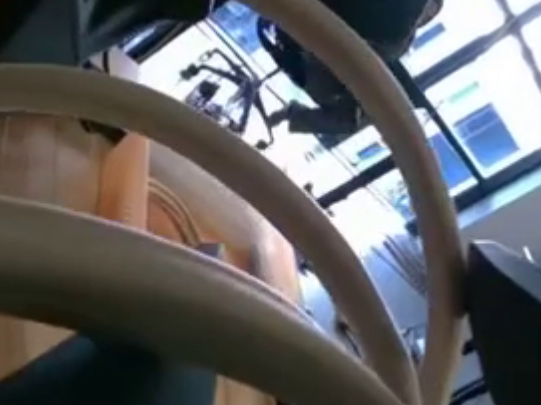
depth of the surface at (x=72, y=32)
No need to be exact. 5 in from the camera.
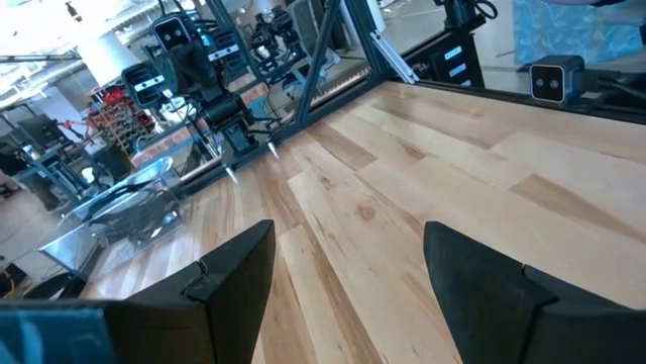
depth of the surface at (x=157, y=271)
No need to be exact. 20 in from the camera.
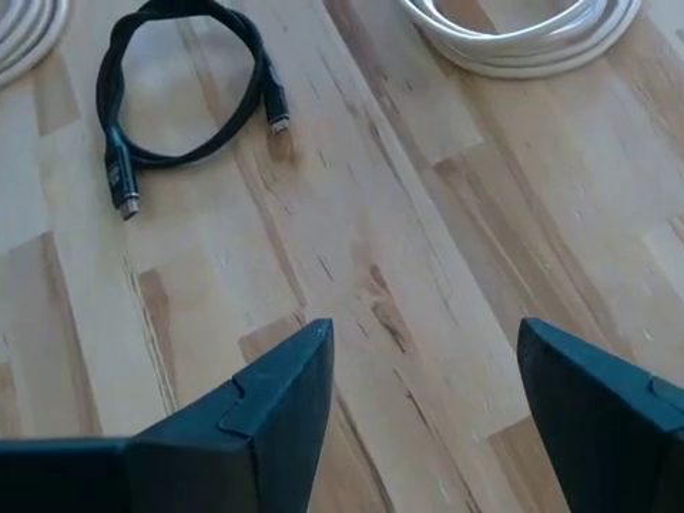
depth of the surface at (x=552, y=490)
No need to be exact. 8 in from the camera.
